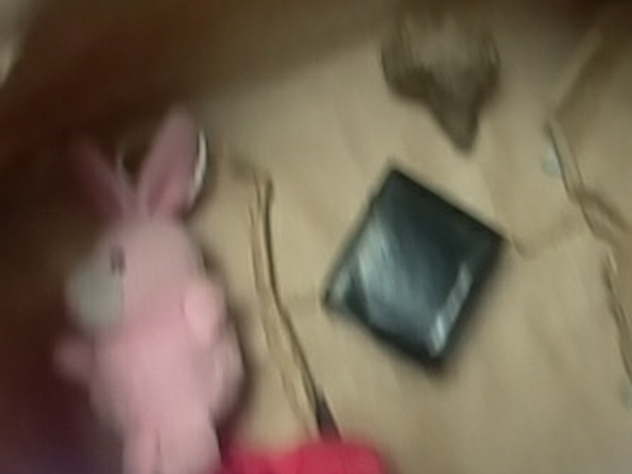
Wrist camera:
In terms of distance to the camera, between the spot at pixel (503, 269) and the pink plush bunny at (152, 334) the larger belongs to the spot at pixel (503, 269).
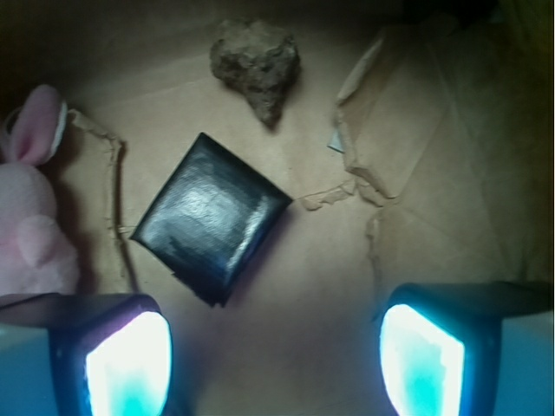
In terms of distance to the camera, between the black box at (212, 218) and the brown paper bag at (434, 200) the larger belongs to the brown paper bag.
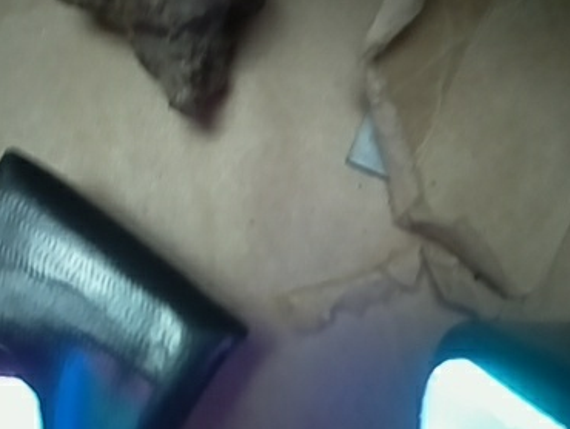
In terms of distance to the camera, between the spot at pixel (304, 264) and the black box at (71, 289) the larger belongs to the spot at pixel (304, 264).
